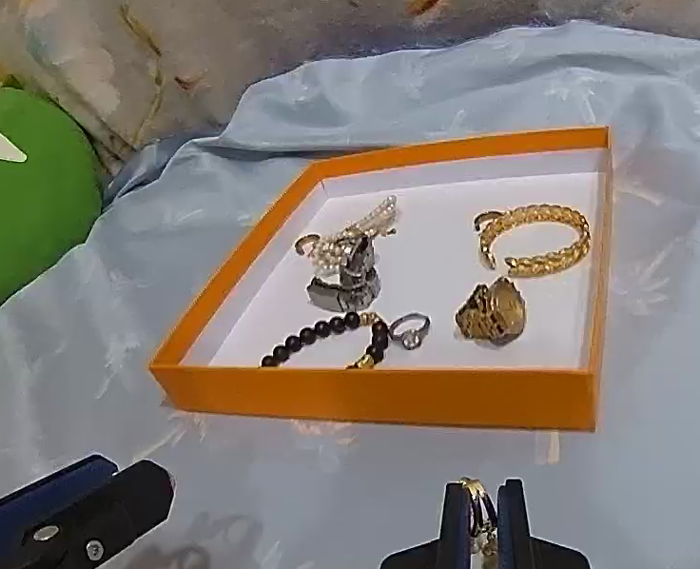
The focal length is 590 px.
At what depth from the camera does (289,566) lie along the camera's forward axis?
194 mm

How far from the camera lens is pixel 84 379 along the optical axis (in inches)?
13.99

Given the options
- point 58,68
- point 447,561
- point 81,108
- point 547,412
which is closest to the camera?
point 447,561

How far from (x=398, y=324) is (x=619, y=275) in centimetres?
10.9

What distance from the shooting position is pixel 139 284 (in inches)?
16.62

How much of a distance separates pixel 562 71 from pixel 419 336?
240 millimetres

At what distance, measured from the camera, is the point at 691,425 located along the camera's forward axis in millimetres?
180

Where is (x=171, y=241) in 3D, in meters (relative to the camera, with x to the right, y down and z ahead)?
(-0.147, -0.037, 0.468)

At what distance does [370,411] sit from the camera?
0.233 metres

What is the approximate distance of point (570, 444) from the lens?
0.640 feet

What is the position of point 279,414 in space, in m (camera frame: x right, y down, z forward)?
(-0.033, 0.057, 0.259)

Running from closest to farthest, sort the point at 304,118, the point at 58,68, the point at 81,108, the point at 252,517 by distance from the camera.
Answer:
the point at 252,517 → the point at 304,118 → the point at 58,68 → the point at 81,108

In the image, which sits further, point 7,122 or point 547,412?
point 7,122

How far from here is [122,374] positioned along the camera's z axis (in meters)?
0.341

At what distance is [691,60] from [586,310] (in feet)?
0.754

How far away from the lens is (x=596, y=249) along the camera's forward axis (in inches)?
11.01

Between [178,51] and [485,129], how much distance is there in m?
0.334

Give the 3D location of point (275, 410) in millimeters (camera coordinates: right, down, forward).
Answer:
(-34, 55, 258)

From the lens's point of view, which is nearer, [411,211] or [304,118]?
[411,211]

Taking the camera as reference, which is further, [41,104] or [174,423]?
[41,104]

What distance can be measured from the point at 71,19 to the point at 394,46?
0.351 meters

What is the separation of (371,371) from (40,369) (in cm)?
29.4

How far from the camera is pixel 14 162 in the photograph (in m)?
0.577
